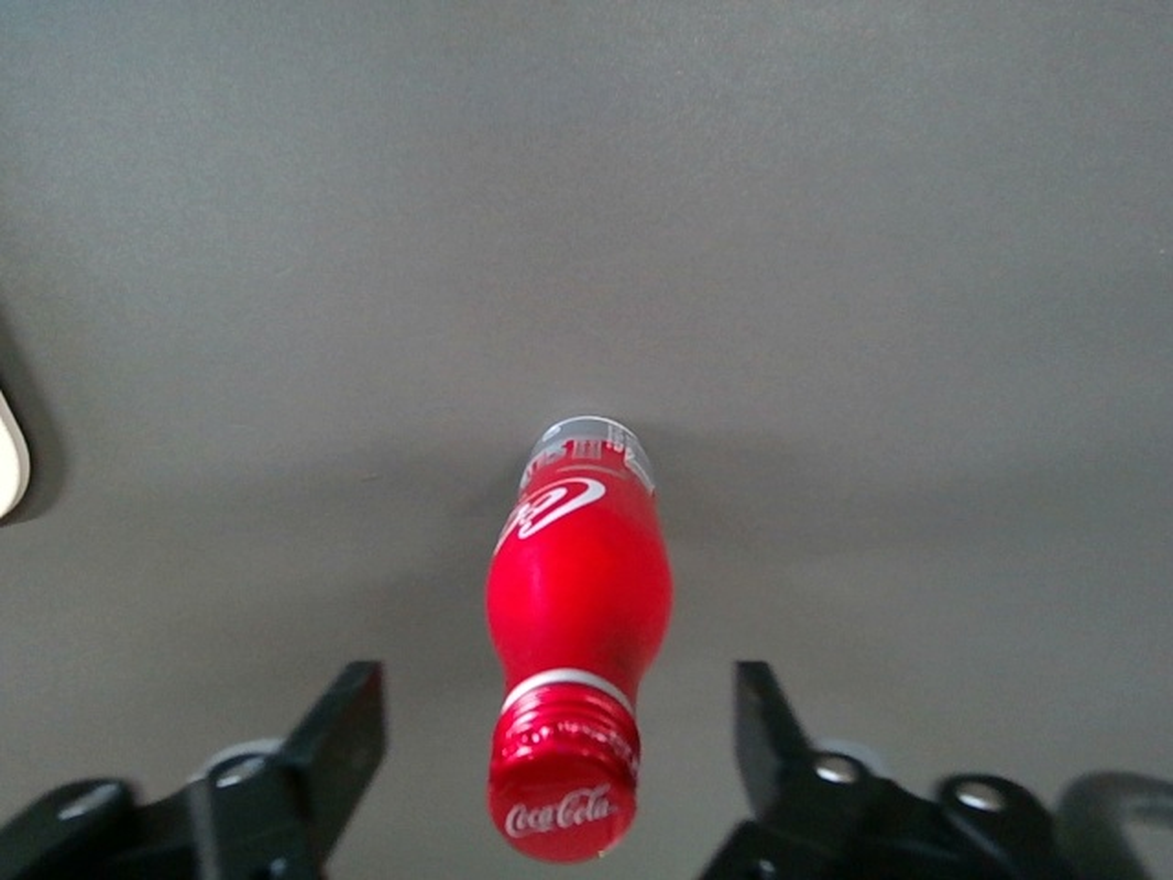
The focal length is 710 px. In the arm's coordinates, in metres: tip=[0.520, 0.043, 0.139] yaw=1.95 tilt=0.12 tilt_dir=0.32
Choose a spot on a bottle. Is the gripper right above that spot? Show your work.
Bottle: pixel (578, 585)
Spot straight below the gripper: (550, 683)
Gap right in the image ≈ 0.006 m
Gap up in the image ≈ 0.021 m
Image right, in the arm's axes = (cos(yaw), sin(yaw)) = (cos(1.95), sin(1.95)) = (-0.370, 0.929)
Image up, in the arm's axes = (-sin(yaw), cos(yaw)) = (-0.929, -0.370)
Move = gap right · image right + gap up · image up = 0.006 · (-0.370, 0.929) + 0.021 · (-0.929, -0.370) = (-0.022, -0.002) m
Goal = tip + move = (0.520, 0.043) + (-0.022, -0.002) = (0.498, 0.041) m
Distance to move = √((-0.022)² + (-0.002)²) = 0.022 m
Lined up (within 0.02 m)? 0.022 ≥ 0.02, so no
